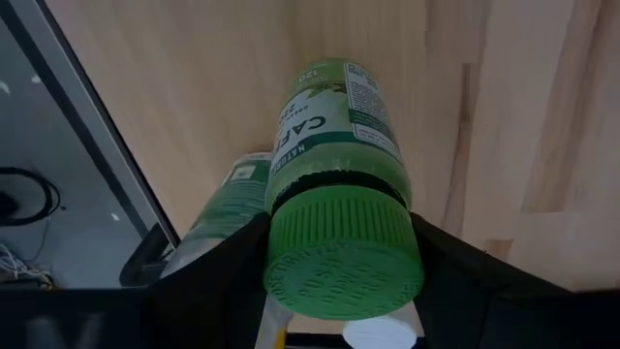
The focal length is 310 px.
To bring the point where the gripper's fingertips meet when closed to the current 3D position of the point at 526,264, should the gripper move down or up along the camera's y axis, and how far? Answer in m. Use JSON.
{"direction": "down", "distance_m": 0.058}

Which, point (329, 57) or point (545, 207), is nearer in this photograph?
point (329, 57)

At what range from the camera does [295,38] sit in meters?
0.16

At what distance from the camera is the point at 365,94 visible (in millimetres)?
130

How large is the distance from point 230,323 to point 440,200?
22.5 centimetres

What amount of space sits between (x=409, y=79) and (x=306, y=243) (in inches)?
4.73

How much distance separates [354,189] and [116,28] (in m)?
0.17

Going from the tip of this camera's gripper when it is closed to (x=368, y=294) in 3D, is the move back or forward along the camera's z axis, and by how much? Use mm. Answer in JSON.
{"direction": "back", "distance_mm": 25}

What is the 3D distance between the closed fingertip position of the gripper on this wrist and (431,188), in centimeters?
16.3

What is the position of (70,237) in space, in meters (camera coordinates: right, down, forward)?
(-1.370, 0.338, 1.761)

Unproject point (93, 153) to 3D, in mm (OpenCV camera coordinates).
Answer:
(-972, -106, 1384)

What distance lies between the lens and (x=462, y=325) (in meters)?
0.07

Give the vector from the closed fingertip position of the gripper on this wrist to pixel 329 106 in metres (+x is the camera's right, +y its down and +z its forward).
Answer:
(-0.003, -0.046, 0.009)

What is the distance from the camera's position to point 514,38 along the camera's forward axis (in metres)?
0.18

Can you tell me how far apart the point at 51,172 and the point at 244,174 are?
1791 mm

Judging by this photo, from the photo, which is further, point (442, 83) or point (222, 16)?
point (442, 83)

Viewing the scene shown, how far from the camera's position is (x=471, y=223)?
262 millimetres

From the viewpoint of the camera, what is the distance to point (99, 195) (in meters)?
1.53

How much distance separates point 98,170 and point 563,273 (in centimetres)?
168.3

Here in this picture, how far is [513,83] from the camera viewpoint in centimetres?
19.6

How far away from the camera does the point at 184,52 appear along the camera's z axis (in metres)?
0.17

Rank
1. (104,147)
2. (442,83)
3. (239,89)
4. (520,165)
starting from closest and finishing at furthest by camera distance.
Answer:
(239,89) → (442,83) → (520,165) → (104,147)

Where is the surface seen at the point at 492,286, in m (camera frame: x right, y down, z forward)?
(0.036, 0.022, 0.061)

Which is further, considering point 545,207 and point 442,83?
point 545,207

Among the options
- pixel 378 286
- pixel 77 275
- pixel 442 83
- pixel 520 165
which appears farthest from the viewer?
pixel 77 275

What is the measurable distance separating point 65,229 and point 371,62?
2.13 meters

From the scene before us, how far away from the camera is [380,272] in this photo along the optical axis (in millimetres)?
79
